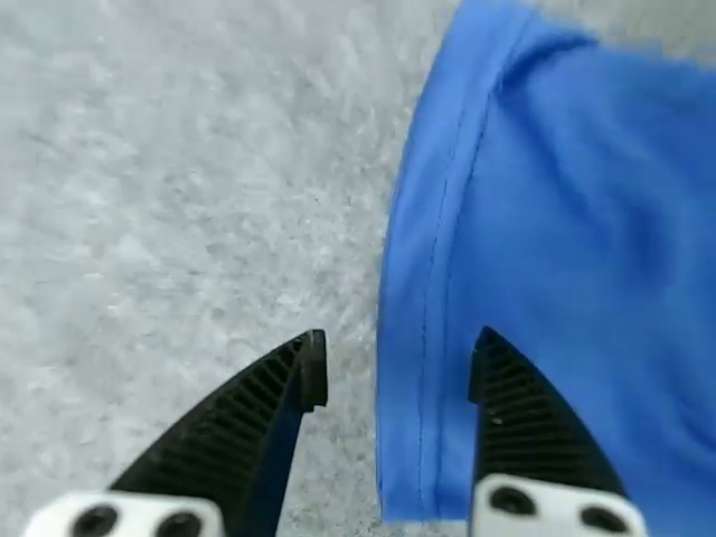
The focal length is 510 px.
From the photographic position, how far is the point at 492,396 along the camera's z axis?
10.6 centimetres

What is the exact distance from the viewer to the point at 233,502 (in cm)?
7.6

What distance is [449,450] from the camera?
16.4 centimetres

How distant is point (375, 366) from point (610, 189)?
0.283 ft

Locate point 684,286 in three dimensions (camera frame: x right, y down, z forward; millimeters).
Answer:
(98, 7, 147)

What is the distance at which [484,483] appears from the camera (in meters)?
0.075

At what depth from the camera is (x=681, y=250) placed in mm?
145

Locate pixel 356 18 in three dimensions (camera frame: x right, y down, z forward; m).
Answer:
(0.003, -0.063, 0.133)

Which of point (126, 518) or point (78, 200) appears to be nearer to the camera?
point (126, 518)

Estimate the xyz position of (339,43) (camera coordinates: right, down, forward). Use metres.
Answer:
(-0.001, -0.058, 0.135)

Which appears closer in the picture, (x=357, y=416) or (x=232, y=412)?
(x=232, y=412)

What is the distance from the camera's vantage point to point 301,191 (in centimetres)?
14.6

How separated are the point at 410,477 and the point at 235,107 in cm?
12.7

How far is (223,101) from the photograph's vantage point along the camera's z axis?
0.139m

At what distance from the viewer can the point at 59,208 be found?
0.149 meters

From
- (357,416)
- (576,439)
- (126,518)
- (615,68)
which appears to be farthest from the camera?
(357,416)

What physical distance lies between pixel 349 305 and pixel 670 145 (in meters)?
0.100

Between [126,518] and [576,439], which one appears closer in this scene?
[126,518]

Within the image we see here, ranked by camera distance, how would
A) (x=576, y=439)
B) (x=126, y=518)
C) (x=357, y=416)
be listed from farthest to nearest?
(x=357, y=416)
(x=576, y=439)
(x=126, y=518)

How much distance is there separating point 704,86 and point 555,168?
0.044 metres

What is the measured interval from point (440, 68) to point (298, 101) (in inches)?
1.53

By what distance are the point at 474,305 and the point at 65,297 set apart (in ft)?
0.409

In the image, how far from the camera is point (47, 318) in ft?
0.523
